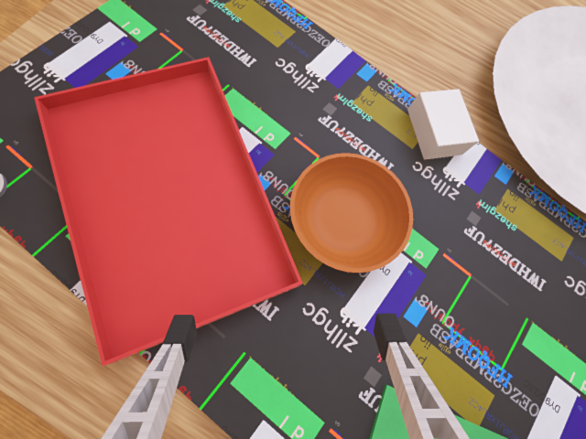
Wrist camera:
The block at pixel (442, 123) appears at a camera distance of 11.2 inches.
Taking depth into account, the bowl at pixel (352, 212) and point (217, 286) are 4.7 inches apart.
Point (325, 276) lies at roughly 10.2 inches from the camera.
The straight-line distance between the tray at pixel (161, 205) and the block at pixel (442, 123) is 9.3 inches.
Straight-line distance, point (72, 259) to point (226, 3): 10.6 inches.
